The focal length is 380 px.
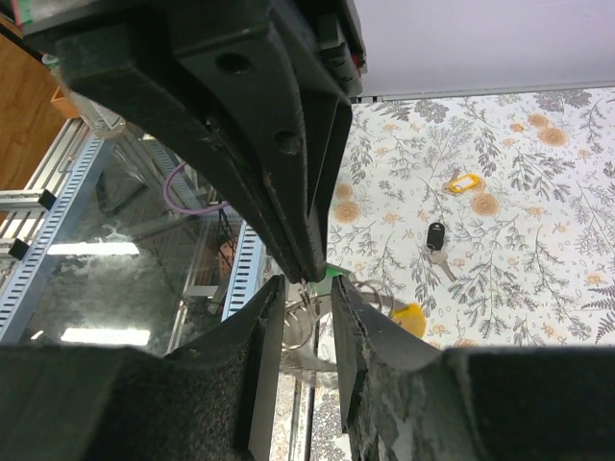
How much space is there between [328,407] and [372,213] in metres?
0.278

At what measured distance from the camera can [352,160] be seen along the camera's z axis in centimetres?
63.2

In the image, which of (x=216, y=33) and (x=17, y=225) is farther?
(x=17, y=225)

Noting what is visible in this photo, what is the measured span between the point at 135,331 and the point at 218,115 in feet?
1.644

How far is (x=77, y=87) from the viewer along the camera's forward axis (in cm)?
8.5

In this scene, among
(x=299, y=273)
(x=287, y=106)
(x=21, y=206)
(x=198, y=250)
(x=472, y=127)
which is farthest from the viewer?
(x=21, y=206)

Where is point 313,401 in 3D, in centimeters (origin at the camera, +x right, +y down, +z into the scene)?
(0.3, 19.6, 44.0)

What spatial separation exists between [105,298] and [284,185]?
1.781ft

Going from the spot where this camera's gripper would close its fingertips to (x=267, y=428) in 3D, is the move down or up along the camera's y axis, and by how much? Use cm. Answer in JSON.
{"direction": "down", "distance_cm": 2.5}

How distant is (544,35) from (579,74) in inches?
4.75

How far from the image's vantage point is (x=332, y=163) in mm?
167

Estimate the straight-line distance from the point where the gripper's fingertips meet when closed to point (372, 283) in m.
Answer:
0.367

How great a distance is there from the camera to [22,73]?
1.832m

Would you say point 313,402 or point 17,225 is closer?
point 313,402

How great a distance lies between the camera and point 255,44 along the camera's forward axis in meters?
0.076

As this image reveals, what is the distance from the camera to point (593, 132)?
59.0 centimetres

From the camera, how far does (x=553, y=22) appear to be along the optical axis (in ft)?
2.041

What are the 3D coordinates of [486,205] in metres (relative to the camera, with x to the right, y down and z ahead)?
(0.257, -0.044, 0.547)

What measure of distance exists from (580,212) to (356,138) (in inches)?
13.96

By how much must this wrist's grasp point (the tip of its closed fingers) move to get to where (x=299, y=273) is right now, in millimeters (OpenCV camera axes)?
(-4, -2, 14)

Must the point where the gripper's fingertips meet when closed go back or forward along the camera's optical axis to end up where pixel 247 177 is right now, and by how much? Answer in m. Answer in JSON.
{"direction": "back", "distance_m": 0.024}

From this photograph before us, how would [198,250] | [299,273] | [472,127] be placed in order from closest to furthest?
1. [299,273]
2. [198,250]
3. [472,127]

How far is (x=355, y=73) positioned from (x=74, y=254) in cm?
63.8

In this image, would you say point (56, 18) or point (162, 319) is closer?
point (56, 18)

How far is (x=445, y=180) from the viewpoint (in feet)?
1.909

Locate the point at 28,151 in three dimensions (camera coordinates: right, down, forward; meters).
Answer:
(-1.345, -0.398, 1.769)

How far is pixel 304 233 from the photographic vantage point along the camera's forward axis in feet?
0.470
